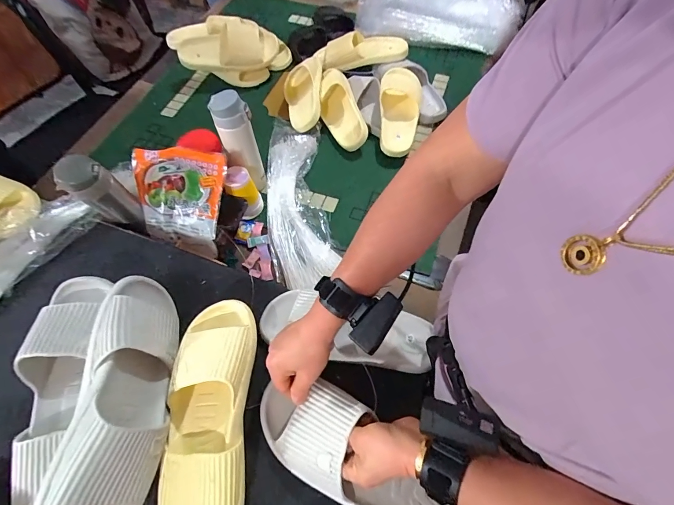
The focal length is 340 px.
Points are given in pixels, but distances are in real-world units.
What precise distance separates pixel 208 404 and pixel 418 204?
36.0cm

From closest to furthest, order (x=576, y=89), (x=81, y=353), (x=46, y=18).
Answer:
(x=576, y=89) → (x=81, y=353) → (x=46, y=18)

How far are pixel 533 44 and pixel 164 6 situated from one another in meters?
2.639

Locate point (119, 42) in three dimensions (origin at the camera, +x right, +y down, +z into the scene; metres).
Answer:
(-0.837, -0.808, 1.323)

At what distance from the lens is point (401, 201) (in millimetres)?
358

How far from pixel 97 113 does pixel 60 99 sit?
855 millimetres

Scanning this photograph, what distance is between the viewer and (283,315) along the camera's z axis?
0.525 m

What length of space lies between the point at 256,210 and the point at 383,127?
1.209ft

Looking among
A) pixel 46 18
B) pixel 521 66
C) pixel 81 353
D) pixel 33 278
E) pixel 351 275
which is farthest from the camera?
pixel 46 18

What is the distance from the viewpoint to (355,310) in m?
0.400

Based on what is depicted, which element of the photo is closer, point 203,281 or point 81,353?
point 81,353

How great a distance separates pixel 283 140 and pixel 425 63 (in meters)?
0.507

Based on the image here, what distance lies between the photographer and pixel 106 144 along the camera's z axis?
84.2cm

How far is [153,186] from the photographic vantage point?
0.636 m

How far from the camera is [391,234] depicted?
372mm

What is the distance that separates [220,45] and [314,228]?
58.9cm

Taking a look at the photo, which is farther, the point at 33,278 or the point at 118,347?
the point at 33,278

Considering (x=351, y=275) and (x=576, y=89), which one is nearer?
(x=576, y=89)

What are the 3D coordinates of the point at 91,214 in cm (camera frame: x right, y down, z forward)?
(-46.0, -7.1, 64.5)

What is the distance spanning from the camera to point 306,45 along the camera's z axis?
40.30 inches

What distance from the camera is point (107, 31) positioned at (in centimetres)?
127.5

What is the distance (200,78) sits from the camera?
38.04 inches

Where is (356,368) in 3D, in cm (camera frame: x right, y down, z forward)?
(2.8, 16.8, 50.0)
